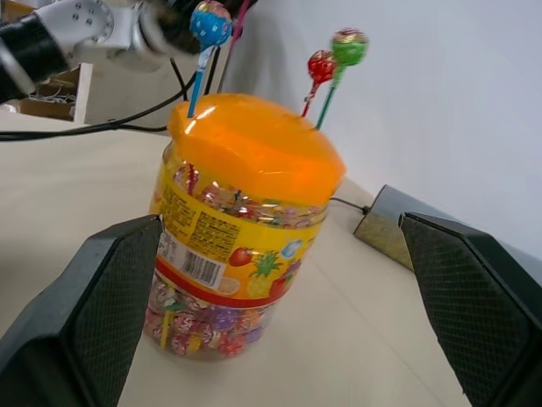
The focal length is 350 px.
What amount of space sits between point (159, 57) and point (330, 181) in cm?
21.5

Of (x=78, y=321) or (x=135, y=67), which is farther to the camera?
(x=135, y=67)

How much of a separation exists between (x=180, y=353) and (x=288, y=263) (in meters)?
0.13

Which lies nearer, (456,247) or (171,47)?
(456,247)

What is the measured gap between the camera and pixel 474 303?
69mm

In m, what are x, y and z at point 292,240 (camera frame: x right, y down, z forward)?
(0.015, 0.026, 0.246)

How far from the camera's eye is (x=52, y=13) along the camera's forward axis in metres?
0.29

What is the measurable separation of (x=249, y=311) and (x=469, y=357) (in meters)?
0.22

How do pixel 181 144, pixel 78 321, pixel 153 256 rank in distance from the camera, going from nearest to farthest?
pixel 78 321 → pixel 153 256 → pixel 181 144

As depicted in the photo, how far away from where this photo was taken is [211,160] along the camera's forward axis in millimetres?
221

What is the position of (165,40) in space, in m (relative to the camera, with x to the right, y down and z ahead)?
(-0.097, -0.150, 0.316)

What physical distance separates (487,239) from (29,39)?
35.2cm

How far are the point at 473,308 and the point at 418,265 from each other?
0.081ft

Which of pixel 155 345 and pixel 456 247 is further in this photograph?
pixel 155 345

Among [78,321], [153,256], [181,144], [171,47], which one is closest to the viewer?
[78,321]

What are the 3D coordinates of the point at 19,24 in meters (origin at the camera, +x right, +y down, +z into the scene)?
(-0.208, -0.149, 0.282)

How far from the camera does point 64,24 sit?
0.29 m

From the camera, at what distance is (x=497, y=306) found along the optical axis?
0.06m

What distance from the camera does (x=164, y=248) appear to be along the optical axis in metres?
0.26

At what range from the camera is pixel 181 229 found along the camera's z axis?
0.791 ft

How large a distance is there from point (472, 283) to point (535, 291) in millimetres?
10

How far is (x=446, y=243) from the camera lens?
0.258 feet

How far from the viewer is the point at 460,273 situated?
7.3 centimetres
